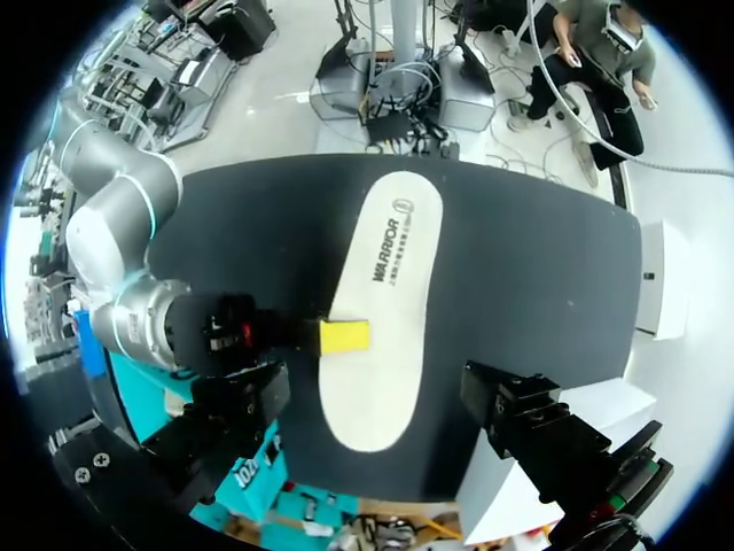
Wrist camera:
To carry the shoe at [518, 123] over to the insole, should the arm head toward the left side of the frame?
yes
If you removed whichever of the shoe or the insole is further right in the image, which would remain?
the insole
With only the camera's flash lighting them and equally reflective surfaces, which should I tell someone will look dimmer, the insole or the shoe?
the shoe
